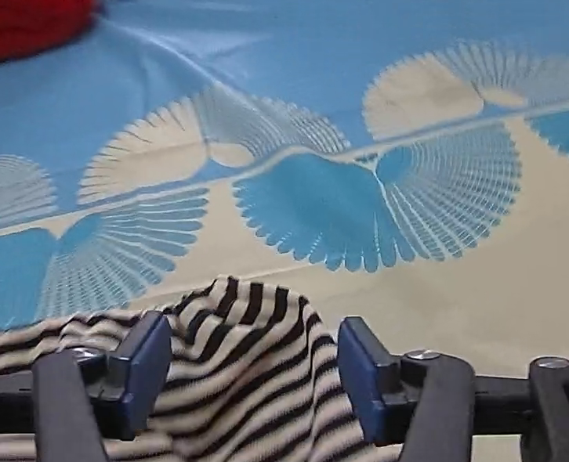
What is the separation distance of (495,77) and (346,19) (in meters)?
0.254

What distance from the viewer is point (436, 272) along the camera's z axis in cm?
43.0

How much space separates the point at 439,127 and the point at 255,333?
0.328 metres

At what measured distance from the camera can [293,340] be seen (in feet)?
1.109

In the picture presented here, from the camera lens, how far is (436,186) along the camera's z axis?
500mm

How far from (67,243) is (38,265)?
3.5cm

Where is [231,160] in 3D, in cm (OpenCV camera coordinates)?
(-5.2, -6.9, 57.4)

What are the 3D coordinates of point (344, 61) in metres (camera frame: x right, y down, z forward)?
(0.075, -0.205, 0.692)

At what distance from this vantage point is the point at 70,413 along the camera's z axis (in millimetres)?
76

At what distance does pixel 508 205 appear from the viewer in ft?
1.537

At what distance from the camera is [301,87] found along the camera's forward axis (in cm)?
65.9

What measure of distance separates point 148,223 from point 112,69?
35.3 cm

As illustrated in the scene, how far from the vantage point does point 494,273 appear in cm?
41.9

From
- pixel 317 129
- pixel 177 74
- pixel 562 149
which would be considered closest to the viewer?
pixel 562 149

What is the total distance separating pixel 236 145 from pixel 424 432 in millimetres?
534

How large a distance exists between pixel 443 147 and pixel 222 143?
0.223 m

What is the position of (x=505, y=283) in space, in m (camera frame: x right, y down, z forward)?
(0.163, 0.040, 0.409)

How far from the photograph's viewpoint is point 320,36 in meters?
0.750

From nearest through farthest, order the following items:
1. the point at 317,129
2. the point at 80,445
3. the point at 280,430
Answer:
the point at 80,445, the point at 280,430, the point at 317,129

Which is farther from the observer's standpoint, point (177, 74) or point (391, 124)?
point (177, 74)

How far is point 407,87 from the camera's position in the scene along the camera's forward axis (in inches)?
24.79

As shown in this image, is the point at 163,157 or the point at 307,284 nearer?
the point at 307,284

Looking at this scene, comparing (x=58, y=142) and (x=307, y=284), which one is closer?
(x=307, y=284)
